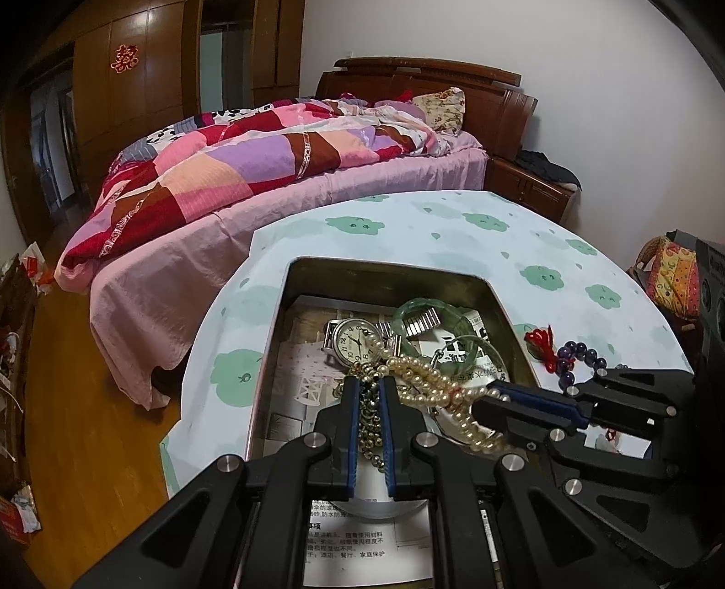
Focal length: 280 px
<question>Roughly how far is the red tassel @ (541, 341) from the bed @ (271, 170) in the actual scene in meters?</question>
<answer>0.788 m</answer>
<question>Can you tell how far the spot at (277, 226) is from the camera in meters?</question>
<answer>0.319 m</answer>
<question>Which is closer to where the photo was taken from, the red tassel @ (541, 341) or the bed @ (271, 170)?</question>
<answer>The red tassel</answer>
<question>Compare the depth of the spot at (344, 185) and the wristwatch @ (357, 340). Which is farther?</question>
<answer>The spot at (344, 185)</answer>
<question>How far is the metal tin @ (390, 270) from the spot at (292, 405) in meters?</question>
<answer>0.113 m</answer>
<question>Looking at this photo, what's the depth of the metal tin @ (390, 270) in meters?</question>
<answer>0.200 m</answer>
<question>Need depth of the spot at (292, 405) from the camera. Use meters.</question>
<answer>0.150 m</answer>
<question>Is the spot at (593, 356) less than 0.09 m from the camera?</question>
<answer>No</answer>
